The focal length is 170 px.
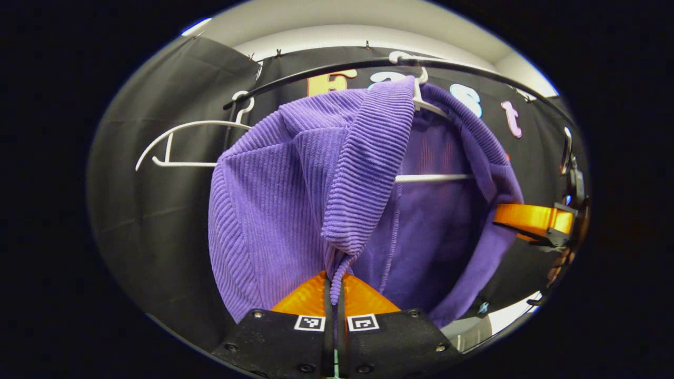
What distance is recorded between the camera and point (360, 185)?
3.70 inches

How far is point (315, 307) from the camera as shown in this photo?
0.076m

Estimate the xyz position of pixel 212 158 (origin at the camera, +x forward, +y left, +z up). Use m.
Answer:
(0.559, 0.520, 0.159)

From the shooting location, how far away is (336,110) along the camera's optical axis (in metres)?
0.110

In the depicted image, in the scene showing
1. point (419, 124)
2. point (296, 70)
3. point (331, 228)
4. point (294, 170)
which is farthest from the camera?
point (296, 70)

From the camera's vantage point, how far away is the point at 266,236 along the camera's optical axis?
0.354ft

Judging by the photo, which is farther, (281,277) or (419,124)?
(419,124)

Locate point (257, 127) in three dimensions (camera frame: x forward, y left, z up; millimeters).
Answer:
(107, 59, 54)

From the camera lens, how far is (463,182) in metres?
0.169

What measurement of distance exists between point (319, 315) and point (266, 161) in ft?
0.378

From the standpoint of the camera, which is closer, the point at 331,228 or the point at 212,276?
the point at 331,228

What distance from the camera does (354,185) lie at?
0.302 feet

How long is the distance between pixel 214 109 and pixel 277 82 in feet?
1.922

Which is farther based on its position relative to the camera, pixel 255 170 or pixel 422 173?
pixel 422 173

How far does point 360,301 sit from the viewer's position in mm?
84

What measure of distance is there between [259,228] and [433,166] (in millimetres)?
187

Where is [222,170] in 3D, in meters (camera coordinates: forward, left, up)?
(0.101, 0.082, 0.018)

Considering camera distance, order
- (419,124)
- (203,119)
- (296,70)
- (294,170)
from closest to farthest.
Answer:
(294,170)
(419,124)
(203,119)
(296,70)

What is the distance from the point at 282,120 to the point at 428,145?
15.8cm

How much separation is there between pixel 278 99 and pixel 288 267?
2.868 feet

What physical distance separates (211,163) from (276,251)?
248 millimetres

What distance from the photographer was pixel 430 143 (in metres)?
0.166

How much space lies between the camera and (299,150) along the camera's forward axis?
103 mm
